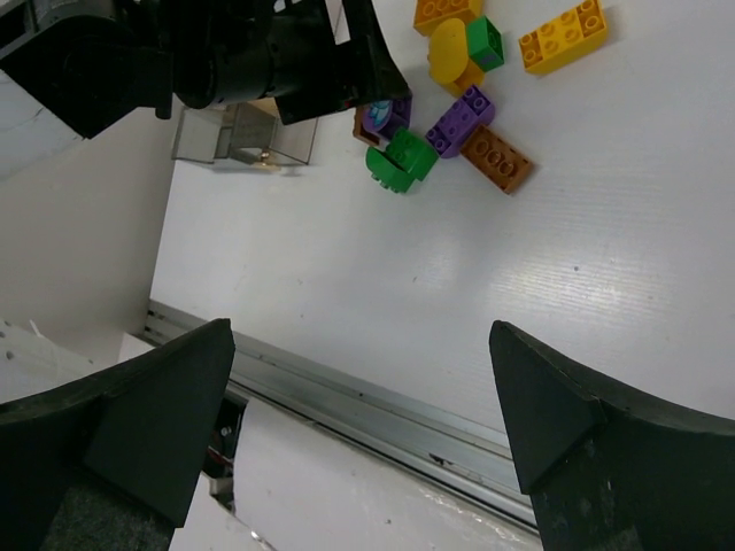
Q1. If a marble started at the orange brick @ (563, 35) and rolled straight toward the right edge of the photo, would it cross the photo's centre line?
A1. No.

Q2. Would the green brick @ (396, 161) have to move leftward in the image to sit directly above or below the orange brick @ (563, 35)?
A2. No.

Q3. Suppose the wrist-camera picture is spun 180 degrees. Of the brown brick @ (496, 158) or the orange brick @ (563, 35), which ends up closer to the image's bottom?
A3. The orange brick.

Q4. If the brown brick @ (496, 158) were slid sideways to the farther side edge of the photo, which edge would it reach, right or left?
A4. Left.

